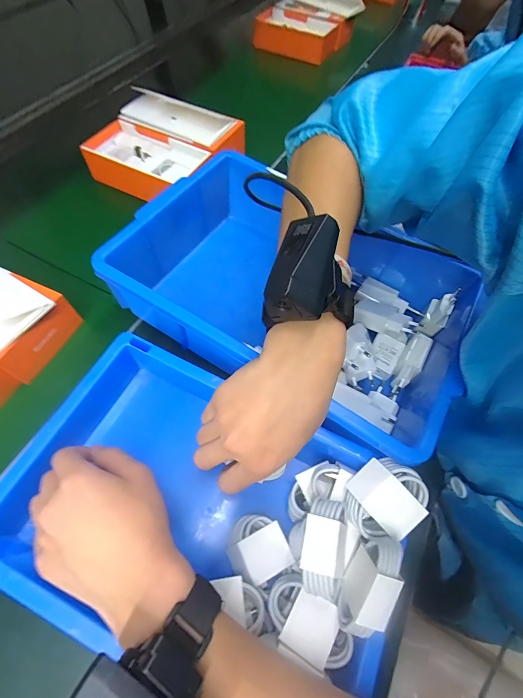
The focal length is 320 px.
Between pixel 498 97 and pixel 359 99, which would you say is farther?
pixel 359 99

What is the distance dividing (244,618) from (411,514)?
0.147 m

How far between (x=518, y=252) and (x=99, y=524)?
30.4 cm

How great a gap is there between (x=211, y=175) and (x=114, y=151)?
245 mm

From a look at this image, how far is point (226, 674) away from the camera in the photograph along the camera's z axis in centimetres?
18.2

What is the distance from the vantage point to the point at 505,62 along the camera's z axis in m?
0.176

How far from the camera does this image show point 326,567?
227mm

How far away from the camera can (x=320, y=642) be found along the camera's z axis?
23.7 cm

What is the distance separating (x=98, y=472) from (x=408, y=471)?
23.8 cm

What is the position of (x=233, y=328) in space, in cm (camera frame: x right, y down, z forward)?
(-3.6, -2.6, 42.1)

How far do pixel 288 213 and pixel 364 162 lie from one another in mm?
68

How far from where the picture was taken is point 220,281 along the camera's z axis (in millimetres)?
451

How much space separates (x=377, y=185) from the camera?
250 millimetres

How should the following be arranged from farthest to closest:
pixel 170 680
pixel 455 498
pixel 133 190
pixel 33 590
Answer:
pixel 133 190
pixel 455 498
pixel 33 590
pixel 170 680

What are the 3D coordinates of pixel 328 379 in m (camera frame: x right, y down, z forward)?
(0.047, 0.021, 0.226)

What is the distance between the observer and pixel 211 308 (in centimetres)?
43.0

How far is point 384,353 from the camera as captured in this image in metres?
0.384

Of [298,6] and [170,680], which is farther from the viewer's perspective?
[298,6]

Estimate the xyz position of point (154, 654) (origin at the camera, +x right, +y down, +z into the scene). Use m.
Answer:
(-0.054, 0.153, 0.163)

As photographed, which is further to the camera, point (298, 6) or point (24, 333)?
point (298, 6)

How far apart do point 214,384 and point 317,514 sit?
0.457 feet

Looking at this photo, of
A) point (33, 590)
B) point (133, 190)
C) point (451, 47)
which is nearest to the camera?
point (33, 590)

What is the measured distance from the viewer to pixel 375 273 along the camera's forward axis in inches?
16.73
